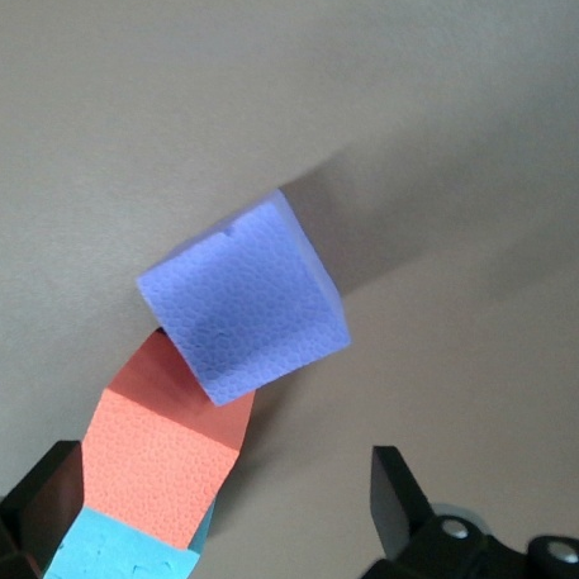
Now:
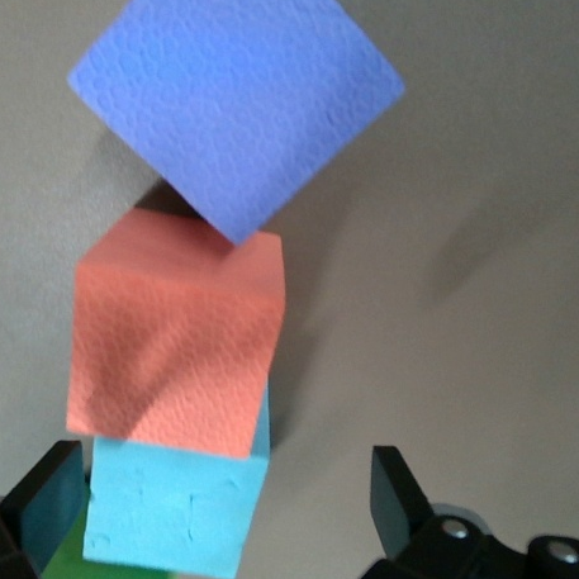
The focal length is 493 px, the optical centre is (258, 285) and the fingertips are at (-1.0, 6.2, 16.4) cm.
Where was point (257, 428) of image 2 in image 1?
[198, 530]
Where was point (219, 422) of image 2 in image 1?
[171, 519]
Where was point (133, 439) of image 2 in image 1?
[106, 513]
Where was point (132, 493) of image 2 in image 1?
[92, 552]
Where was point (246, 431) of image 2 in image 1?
[188, 531]
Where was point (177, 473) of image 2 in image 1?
[129, 546]
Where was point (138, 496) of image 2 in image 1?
[96, 555]
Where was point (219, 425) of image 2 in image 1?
[171, 521]
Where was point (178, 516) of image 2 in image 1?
[121, 578]
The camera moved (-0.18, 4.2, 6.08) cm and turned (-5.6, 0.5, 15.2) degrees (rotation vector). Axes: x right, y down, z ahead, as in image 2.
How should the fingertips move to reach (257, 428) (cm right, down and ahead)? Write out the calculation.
In image 1: (198, 530)
Lens distortion: small
With the camera's turn undone = (198, 530) rotated by (5.6, -0.5, -15.2) degrees = (254, 480)
Parallax in y = 480 - 428 = 52 px
Pixels from centre = 480 - 285 = 195 px
Depth = (focal length × move down - pixels from centre × move ahead) / parallax = (493 × 4.2 - 195 × 6.08) / 52 = (2070.6 - 1185.6) / 52 = 885 / 52 = 17.0 cm
Right of the camera = (x - centre x) × depth / focal length = (257 - 258) × 17.0 / 493 = 0.0 cm
Down from the camera = (y - centre y) × depth / focal length = (428 - 285) × 17.0 / 493 = 4.9 cm
Offset = (right, down, depth) - fingertips = (0.0, 4.9, 17.0) - (-1.0, 6.2, 16.4) = (1.0, -1.3, 0.6) cm
Would closing now pinch that exact spot? maybe
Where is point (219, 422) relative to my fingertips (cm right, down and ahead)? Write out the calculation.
In image 1: (171, 519)
Lens distortion: small
With the camera's turn undone = (171, 519) rotated by (5.6, -0.5, -15.2) degrees = (226, 477)
Parallax in y = 477 - 422 = 55 px
Pixels from centre = 477 - 285 = 192 px
Depth = (focal length × move down - pixels from centre × move ahead) / parallax = (493 × 4.2 - 192 × 6.08) / 55 = (2070.6 - 1167.36) / 55 = 903.24 / 55 = 16.4 cm
Right of the camera = (x - centre x) × depth / focal length = (219 - 258) × 16.4 / 493 = -1.3 cm
Down from the camera = (y - centre y) × depth / focal length = (422 - 285) × 16.4 / 493 = 4.6 cm
Offset = (right, down, depth) - fingertips = (-1.3, 4.6, 16.4) - (-1.0, 6.2, 16.4) = (-0.3, -1.6, 0.0) cm
Would closing now pinch that exact spot? maybe
